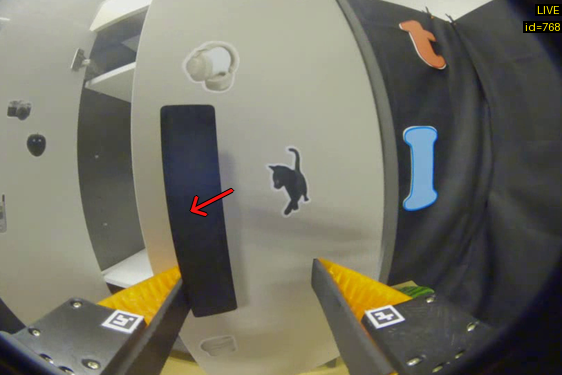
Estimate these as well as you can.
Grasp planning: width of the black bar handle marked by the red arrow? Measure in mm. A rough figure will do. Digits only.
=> 31
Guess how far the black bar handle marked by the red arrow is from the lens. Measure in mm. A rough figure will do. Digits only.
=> 114
